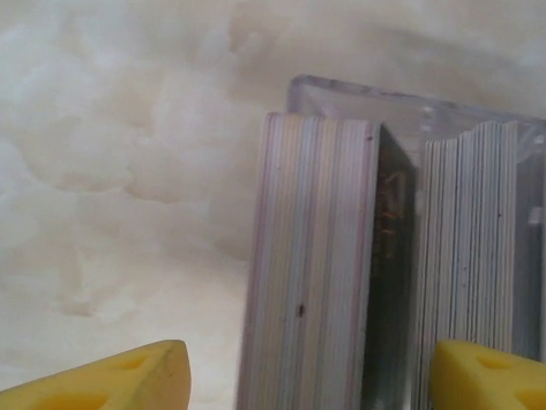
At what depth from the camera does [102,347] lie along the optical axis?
0.524ft

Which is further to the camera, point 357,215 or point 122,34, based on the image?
point 122,34

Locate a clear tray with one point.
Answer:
(448, 99)

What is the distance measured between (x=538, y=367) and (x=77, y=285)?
5.60 inches

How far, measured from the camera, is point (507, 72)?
0.168 m

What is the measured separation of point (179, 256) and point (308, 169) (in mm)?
83

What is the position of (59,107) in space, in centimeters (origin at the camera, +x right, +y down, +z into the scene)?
(-7.7, -3.5, 16.8)

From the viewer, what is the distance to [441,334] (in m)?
0.094

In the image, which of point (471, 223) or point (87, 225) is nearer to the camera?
point (471, 223)

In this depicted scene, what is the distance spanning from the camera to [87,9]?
0.172 m

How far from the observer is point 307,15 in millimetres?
171

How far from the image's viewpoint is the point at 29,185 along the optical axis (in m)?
0.166

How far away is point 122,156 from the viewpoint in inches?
6.54

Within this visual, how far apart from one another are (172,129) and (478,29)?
12.4cm

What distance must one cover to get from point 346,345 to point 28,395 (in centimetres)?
5.4

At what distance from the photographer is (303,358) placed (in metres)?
0.089

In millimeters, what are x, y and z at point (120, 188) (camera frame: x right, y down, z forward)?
(-54, -6, 165)

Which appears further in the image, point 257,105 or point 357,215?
point 257,105
